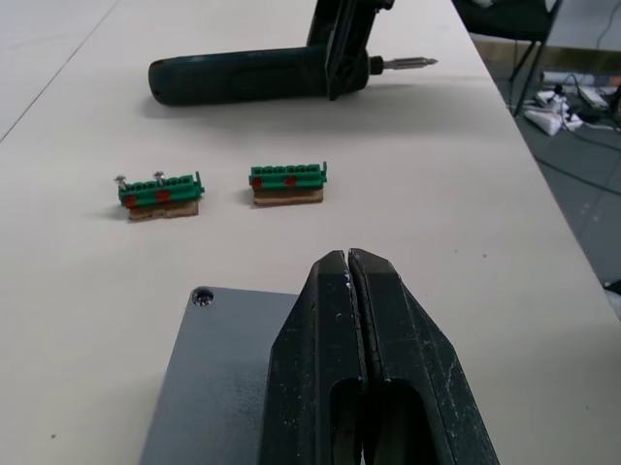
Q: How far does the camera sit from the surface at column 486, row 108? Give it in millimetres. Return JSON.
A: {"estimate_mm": 315}
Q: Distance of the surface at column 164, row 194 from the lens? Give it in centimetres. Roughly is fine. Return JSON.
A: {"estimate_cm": 23}
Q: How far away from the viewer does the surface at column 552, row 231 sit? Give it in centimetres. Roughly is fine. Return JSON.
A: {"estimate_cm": 23}
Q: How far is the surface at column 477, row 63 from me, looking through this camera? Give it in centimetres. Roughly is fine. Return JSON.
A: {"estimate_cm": 38}
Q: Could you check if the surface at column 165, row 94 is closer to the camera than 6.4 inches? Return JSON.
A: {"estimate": false}
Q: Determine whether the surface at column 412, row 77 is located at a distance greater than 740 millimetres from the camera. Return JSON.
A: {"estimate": false}
